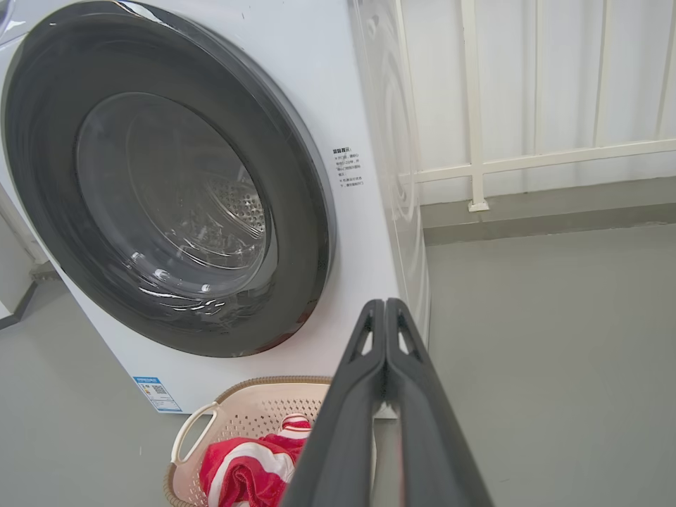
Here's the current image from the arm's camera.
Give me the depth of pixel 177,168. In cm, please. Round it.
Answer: Looks like 52 centimeters.
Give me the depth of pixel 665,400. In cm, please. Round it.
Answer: Looks like 52 centimeters.
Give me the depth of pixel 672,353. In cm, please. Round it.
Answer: Looks like 60 centimeters.
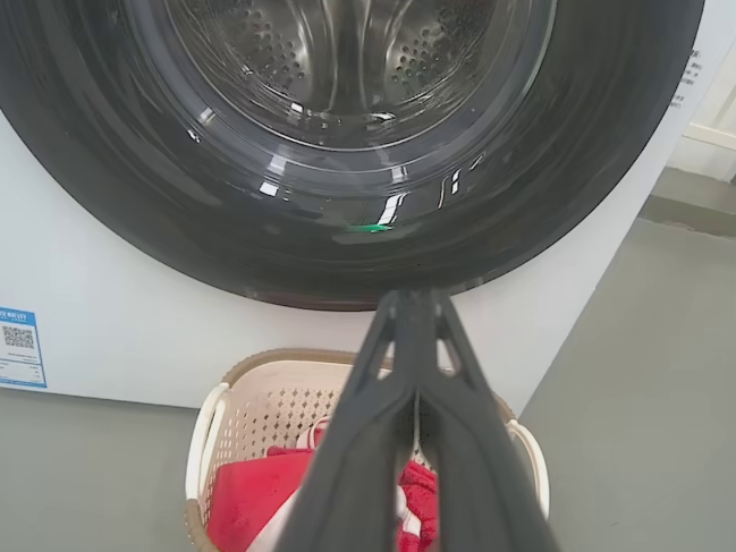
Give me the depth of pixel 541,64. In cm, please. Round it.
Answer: Looks like 40 centimeters.
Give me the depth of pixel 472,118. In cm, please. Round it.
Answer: Looks like 46 centimeters.
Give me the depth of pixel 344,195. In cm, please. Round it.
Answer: Looks like 49 centimeters.
